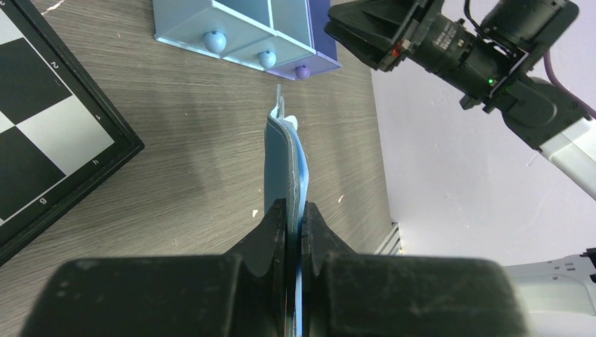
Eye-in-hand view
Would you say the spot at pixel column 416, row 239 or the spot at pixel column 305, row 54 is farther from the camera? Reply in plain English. The spot at pixel column 416, row 239 is the farther one.
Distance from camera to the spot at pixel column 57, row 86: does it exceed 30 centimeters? No.
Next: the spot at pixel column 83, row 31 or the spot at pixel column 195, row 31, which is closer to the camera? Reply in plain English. the spot at pixel column 83, row 31
